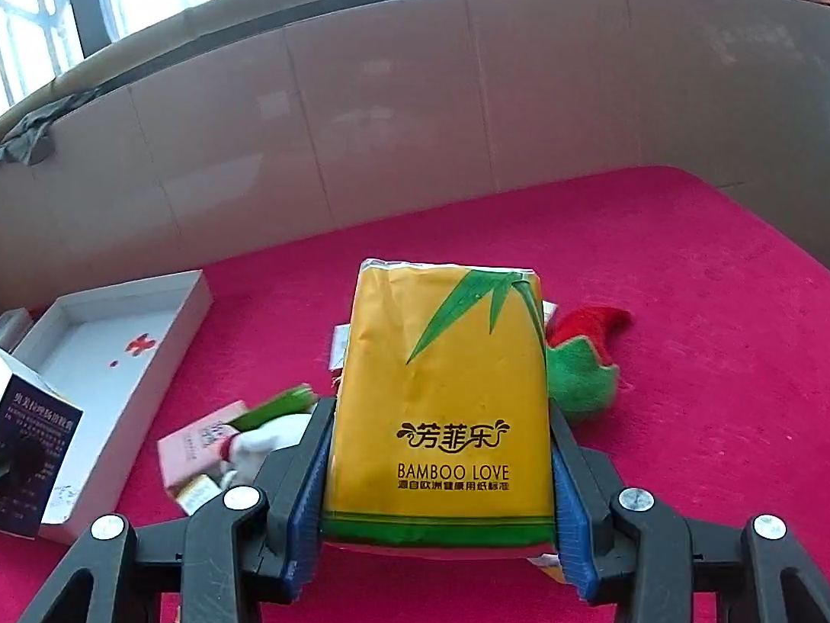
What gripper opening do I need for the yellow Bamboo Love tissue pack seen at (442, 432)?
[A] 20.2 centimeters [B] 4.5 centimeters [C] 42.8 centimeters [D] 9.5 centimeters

B

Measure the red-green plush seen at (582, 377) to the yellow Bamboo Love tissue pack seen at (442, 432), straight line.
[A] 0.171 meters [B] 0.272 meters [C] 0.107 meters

A

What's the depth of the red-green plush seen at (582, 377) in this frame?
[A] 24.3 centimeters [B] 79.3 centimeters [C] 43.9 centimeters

A

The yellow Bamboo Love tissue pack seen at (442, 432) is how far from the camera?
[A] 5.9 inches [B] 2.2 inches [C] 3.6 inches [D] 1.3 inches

C

